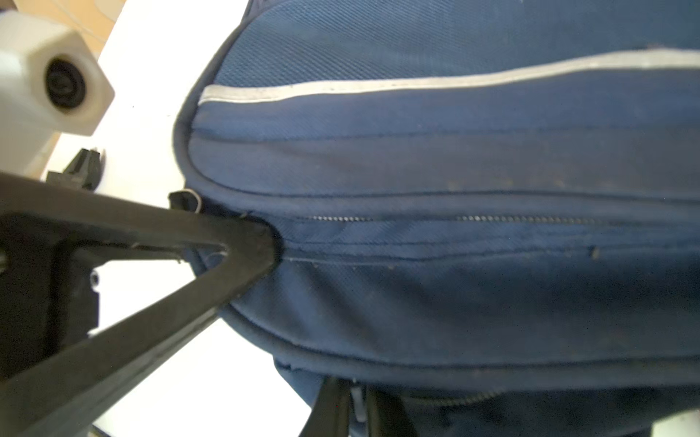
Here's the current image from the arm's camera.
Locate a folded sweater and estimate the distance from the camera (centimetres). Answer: Not in the image.
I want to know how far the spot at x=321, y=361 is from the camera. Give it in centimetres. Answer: 7.1 centimetres.
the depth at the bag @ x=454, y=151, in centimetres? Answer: 7.1 centimetres.
